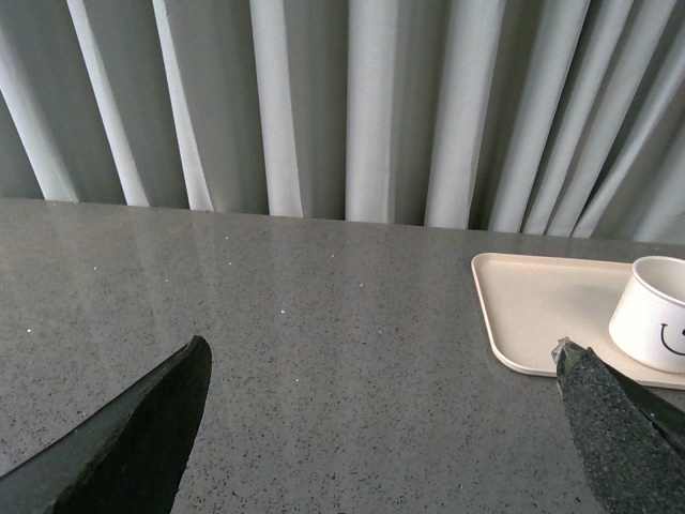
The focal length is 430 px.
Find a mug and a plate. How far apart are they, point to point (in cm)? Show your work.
Mug: at (653, 327), depth ≈ 41.1 cm
Plate: at (546, 311), depth ≈ 50.3 cm
Offset across the image ≈ 6.1 cm
Depth offset = 50.3 - 41.1 = 9.2 cm
Distance = √(offset across the image² + depth offset²) = √(6.1² + 9.2²) = 11.0 cm
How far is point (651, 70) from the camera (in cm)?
53.2
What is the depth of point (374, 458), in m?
0.34
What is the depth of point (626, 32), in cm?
50.5
